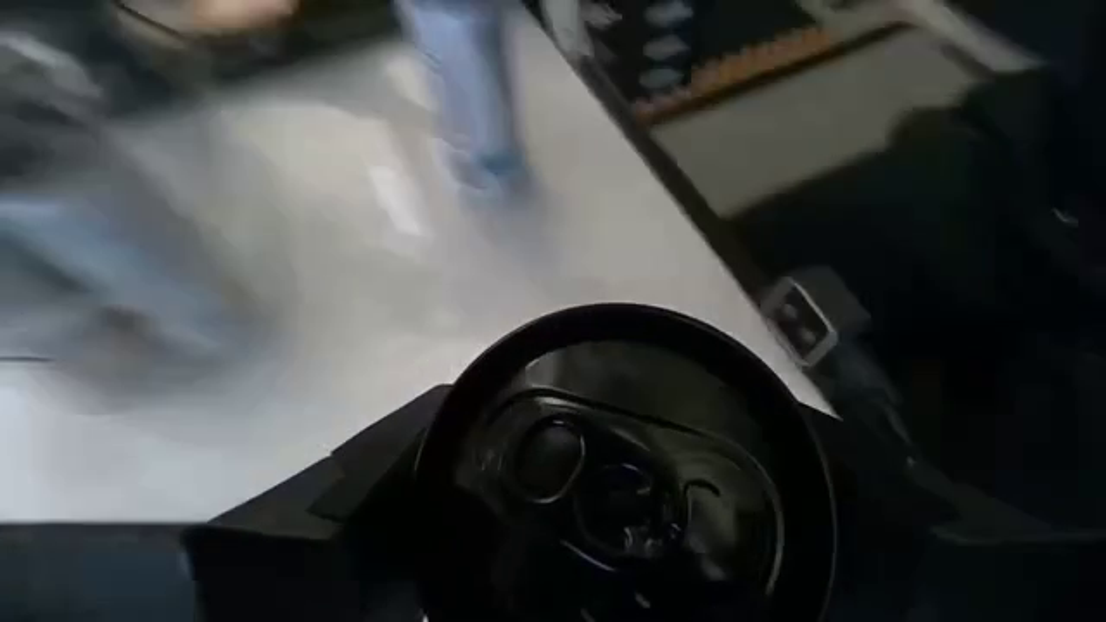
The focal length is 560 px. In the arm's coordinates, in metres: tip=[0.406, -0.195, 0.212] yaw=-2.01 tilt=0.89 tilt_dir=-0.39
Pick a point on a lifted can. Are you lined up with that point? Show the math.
Lifted can: at (626, 465)
Going straight down, the gripper lands at: (608, 413)
Error right in the picture ≈ 0.001 m
Error up in the picture ≈ -0.017 m
Picture right, in the arm's axes = (cos(yaw), sin(yaw)) = (cos(-2.01), sin(-2.01)) = (-0.425, -0.905)
Picture up, in the arm's axes = (-sin(yaw), cos(yaw)) = (0.905, -0.425)
Move = error right × picture right + error up × picture up = 0.001 × (-0.425, -0.905) + (-0.017) × (0.905, -0.425) = (-0.016, 0.006) m
Goal = tip + move = (0.406, -0.195) + (-0.016, 0.006) = (0.390, -0.189) m
Distance to move = √((-0.016)² + 0.006²) = 0.017 m
Lined up (within 0.02 m)? 0.017 < 0.02, so yes
